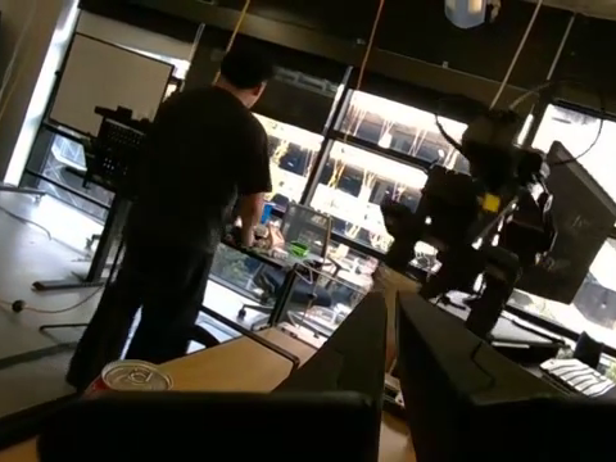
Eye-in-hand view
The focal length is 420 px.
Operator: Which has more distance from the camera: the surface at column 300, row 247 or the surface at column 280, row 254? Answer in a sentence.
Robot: The surface at column 300, row 247 sits farther back.
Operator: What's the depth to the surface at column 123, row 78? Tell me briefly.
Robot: 12 ft, roughly.
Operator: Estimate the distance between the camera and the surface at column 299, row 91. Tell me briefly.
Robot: About 13 ft from the camera.
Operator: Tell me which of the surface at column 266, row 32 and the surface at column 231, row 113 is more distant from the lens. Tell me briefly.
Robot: Farther: the surface at column 266, row 32
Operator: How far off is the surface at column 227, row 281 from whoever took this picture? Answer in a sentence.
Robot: It's about 12 ft away.
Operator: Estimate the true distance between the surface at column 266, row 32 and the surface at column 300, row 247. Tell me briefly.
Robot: Straight line: 7 ft.
